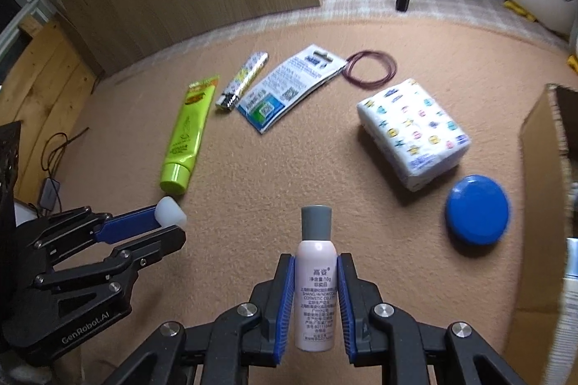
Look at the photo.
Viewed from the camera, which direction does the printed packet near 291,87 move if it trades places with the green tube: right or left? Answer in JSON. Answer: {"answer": "left"}
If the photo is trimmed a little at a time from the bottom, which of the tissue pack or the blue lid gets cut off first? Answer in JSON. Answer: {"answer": "the blue lid"}
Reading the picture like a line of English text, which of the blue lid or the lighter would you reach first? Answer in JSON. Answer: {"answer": "the lighter"}
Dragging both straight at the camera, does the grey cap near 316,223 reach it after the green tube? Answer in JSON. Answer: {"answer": "no"}
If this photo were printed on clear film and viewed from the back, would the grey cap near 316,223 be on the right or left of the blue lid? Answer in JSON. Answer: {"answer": "right"}
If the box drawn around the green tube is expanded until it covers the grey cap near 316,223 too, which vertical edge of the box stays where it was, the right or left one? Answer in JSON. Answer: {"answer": "left"}
